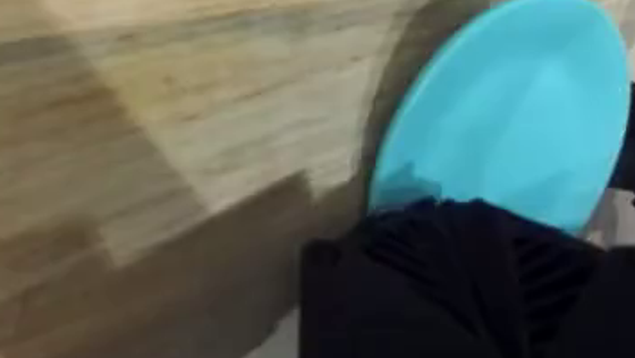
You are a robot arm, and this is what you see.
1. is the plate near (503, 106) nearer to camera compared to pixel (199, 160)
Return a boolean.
false
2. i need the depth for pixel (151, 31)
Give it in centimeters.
12.4 centimeters
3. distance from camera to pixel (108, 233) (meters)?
0.128 meters
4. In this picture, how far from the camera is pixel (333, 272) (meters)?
0.155 meters
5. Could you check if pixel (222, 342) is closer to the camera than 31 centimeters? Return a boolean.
true
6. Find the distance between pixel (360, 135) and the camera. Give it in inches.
7.0 inches
